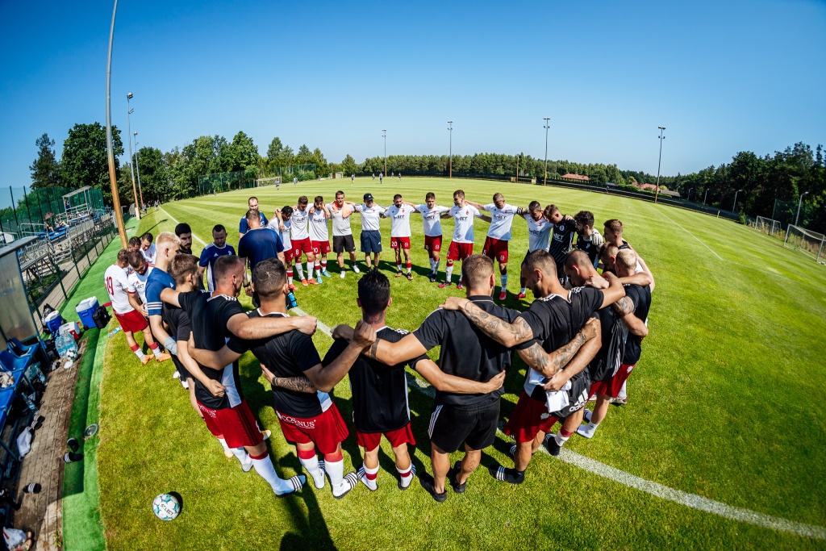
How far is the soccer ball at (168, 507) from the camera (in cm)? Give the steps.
Edge pixels: (152, 507), (180, 507)
Physical span: about 31.2 cm
Span in pixels = 180 - 152 = 28 px
Focal length: about 360 px
Distance = focal length * physical span / span in pixels = 360 * 31.2 / 28 = 401.1 cm
